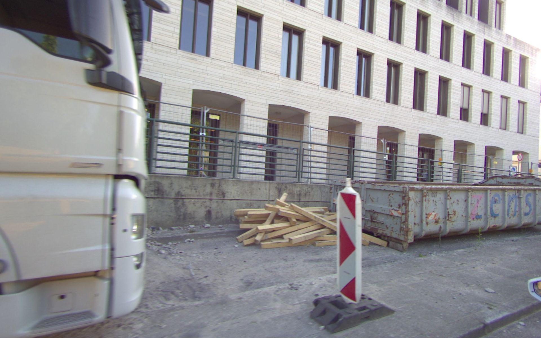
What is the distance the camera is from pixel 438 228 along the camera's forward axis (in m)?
5.99

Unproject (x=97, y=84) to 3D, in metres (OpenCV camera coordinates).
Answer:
(-1.28, -0.61, 2.02)

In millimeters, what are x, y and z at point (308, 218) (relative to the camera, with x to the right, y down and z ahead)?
(838, 1073, 6475)

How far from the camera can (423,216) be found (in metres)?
5.71

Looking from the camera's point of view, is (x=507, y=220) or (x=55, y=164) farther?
(x=507, y=220)

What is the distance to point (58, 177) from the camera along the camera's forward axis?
194 centimetres

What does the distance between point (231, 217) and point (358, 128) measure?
37.7 feet

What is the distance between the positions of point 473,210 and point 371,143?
10310mm

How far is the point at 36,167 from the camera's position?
185cm

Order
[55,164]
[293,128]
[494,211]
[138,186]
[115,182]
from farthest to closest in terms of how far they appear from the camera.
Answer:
[293,128] → [494,211] → [138,186] → [115,182] → [55,164]

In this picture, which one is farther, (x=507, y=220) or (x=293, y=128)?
(x=293, y=128)

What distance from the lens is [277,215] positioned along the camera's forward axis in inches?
265

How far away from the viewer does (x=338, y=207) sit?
2.84 m

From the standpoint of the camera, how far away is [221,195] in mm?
6870

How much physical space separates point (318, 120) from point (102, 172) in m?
13.5

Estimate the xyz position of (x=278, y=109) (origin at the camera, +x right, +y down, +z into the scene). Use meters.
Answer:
(0.33, -3.24, 15.34)

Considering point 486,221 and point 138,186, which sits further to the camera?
point 486,221

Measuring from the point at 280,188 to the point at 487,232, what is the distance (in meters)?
5.62

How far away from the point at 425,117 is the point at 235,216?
1674cm

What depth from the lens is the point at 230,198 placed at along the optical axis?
6.98 m

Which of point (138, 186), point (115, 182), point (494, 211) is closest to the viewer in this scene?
point (115, 182)

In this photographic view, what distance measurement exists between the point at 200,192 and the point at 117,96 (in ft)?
15.3

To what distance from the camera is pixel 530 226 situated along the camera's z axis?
8.40 m
